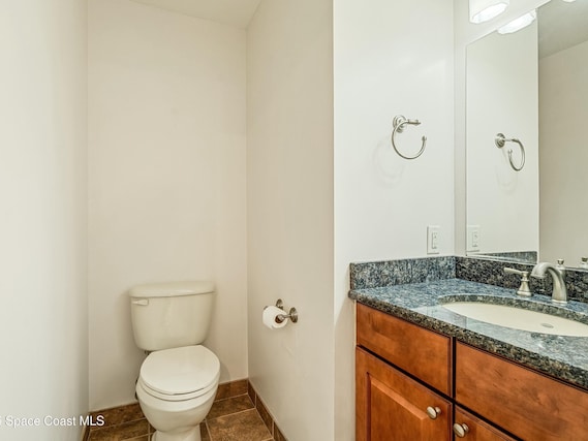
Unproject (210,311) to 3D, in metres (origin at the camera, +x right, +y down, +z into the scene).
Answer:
(-0.51, 0.56, 1.95)

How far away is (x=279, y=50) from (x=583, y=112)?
133cm

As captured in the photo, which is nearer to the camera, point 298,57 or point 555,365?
point 555,365

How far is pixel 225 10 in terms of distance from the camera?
201cm

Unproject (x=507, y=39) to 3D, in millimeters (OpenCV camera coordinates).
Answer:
(910, -768, 1350)

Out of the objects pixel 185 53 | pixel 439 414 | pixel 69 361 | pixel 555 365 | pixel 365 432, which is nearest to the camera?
pixel 555 365

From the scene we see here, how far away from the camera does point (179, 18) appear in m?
2.04

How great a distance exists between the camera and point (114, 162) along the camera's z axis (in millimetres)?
1889

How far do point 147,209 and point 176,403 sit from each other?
112 centimetres

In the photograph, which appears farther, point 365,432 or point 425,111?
point 425,111

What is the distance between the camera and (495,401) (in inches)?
29.8

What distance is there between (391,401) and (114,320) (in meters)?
1.63

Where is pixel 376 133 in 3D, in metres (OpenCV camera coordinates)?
(0.34, -0.35, 1.29)

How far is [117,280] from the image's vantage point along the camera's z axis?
1.89m

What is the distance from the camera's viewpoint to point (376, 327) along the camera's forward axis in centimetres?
112

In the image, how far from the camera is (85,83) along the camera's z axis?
5.81ft

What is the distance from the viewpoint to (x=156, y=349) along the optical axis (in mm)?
1822

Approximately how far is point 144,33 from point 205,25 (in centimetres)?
39

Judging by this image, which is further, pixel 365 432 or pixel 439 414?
pixel 365 432

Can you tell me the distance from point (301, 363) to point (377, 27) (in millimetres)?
1478

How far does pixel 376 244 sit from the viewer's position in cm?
129

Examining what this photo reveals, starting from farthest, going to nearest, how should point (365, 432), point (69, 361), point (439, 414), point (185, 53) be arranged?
point (185, 53)
point (69, 361)
point (365, 432)
point (439, 414)

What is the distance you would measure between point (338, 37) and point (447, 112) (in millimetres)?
651
